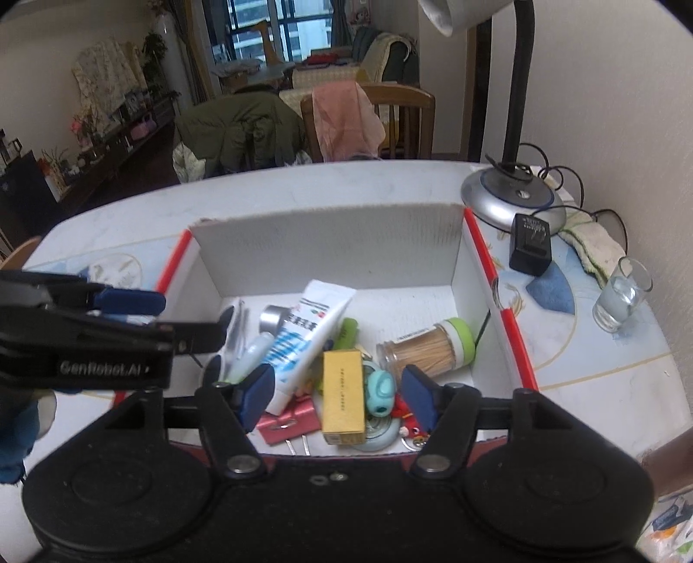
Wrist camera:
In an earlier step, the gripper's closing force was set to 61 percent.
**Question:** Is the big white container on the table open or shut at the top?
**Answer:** Open at the top

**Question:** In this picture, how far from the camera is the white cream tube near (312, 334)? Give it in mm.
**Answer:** approx. 255 millimeters

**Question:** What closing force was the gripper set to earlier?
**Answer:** The gripper's closing force was set to 61 percent.

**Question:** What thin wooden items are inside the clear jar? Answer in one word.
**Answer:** Toothpicks

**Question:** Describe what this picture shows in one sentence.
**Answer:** A robot gripper faces a white box with red edges that holds assorted small items on a table, with a lamp to the right and chairs in the background.

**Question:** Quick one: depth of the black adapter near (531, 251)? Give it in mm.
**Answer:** approx. 335 millimeters

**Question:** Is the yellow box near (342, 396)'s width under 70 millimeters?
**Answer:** yes

